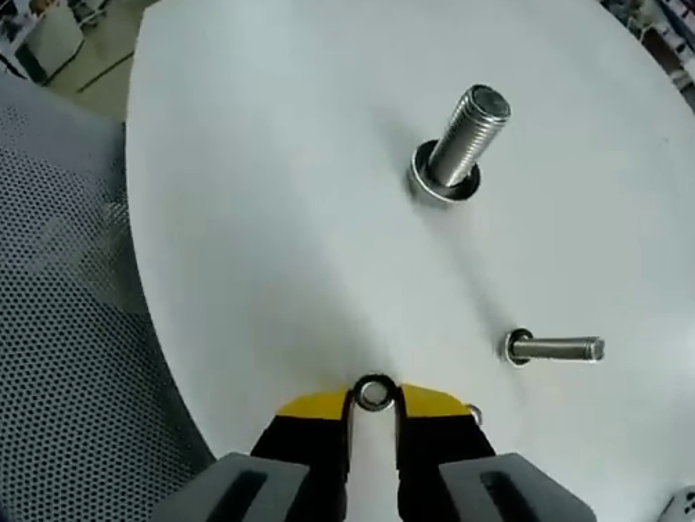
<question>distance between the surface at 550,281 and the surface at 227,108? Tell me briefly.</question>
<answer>About 0.225 m, straight-line.</answer>
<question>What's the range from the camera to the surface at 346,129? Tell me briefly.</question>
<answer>Close to 0.157 m.</answer>
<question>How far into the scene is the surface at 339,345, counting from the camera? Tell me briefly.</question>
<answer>Approximately 0.129 m.</answer>
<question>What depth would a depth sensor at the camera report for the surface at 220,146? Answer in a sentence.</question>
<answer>It's about 0.152 m away.</answer>
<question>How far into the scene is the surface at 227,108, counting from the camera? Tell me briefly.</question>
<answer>0.159 m, roughly.</answer>
